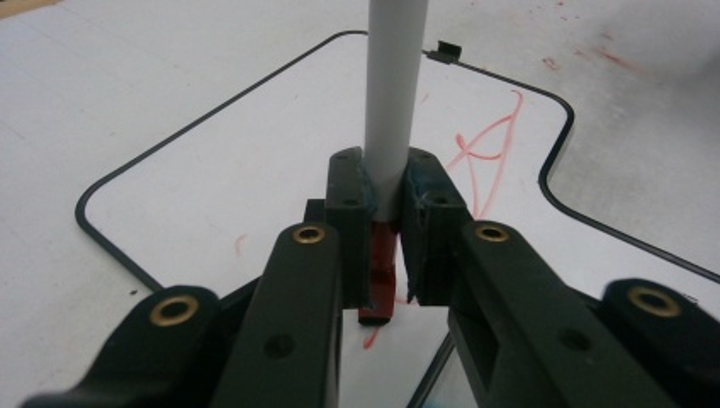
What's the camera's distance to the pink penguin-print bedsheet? This image doesn't seem to have a pink penguin-print bedsheet in it.
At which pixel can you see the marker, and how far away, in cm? (394, 84), 8.6 centimetres
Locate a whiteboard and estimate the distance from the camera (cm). (255, 153), 17.7 centimetres
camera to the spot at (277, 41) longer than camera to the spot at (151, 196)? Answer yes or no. yes
